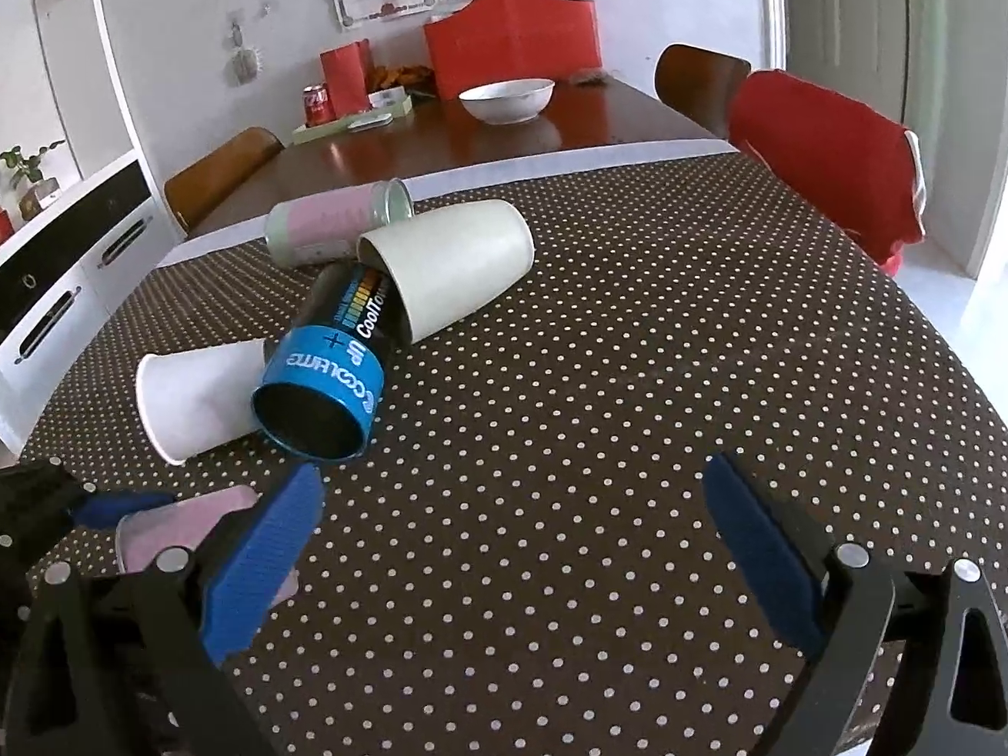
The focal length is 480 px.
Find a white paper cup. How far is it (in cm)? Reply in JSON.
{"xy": [456, 258], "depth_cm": 29.3}
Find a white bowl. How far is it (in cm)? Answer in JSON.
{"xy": [516, 101], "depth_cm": 72.6}
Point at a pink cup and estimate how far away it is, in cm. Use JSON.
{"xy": [153, 524], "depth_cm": 16.5}
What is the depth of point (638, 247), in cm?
37.0
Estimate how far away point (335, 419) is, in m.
0.246
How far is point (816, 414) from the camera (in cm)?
21.7
